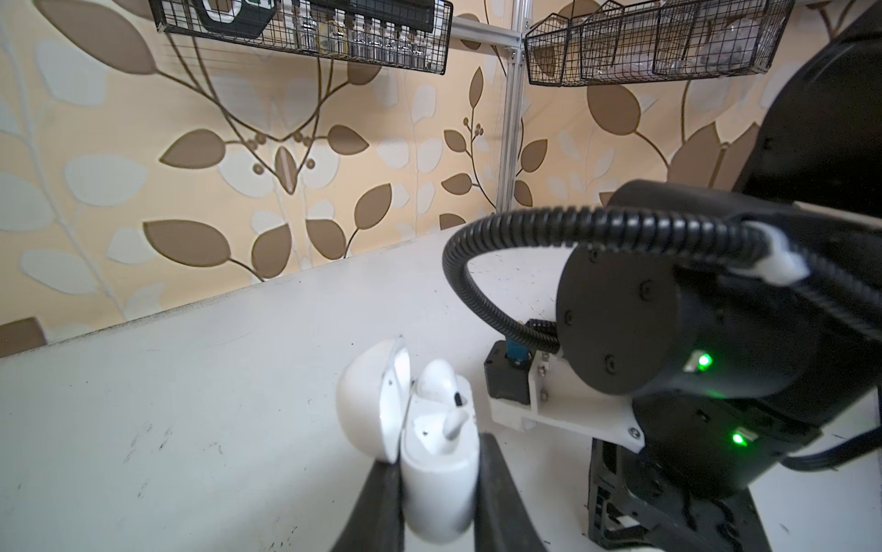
Please give distance of the stem @ (681,127) from the lid @ (375,380). (Unit: inches) Answer: roughly 30.3 inches
Width across the lid @ (375,380), please. (Unit: inches) Answer: Around 0.8 inches across.
